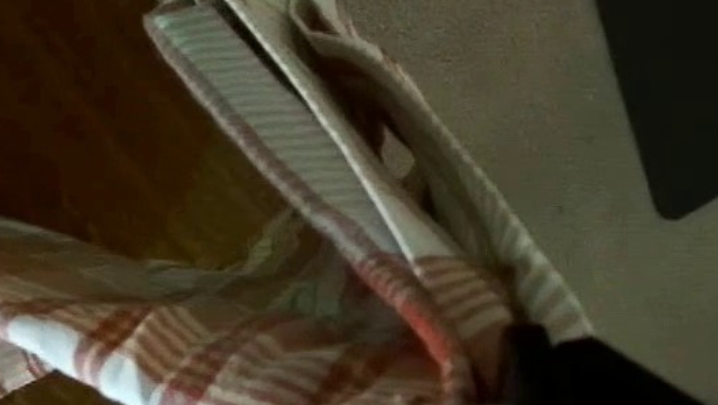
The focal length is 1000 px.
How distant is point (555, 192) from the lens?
1.565 meters

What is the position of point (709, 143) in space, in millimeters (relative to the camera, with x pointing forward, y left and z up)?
(1610, -562, 92)

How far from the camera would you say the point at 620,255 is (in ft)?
5.390

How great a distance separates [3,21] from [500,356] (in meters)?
0.435

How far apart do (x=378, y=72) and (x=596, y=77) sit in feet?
4.495

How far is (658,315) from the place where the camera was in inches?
67.52

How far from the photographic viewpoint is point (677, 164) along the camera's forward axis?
1608 millimetres

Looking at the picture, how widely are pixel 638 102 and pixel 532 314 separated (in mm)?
1442

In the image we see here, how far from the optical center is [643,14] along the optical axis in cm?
149.5

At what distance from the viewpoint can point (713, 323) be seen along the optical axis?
5.770 feet

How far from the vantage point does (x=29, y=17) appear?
530 millimetres

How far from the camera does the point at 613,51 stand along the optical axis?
1.502 m

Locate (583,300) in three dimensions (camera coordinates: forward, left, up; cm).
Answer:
(165.8, -37.6, -16.5)

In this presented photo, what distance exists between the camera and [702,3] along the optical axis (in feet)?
4.969

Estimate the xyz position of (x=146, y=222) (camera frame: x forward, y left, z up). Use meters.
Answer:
(0.586, 0.124, -0.013)

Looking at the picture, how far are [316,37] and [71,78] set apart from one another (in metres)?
0.378
